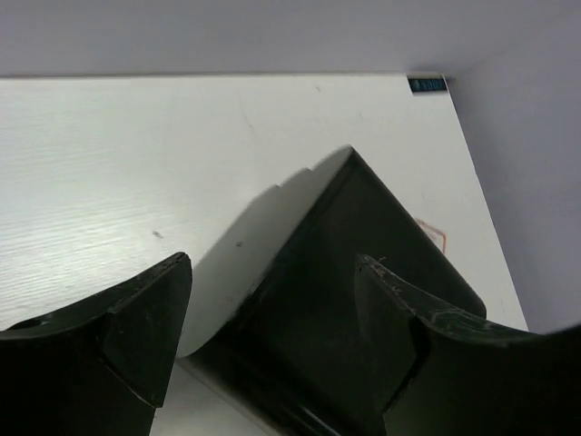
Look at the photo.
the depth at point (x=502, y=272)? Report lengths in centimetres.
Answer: 64.9
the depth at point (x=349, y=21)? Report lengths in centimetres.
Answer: 39.8
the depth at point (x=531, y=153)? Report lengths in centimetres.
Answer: 63.7
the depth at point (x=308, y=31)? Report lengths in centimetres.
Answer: 39.4
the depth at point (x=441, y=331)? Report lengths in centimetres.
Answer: 7.0
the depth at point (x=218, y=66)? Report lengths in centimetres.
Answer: 41.3
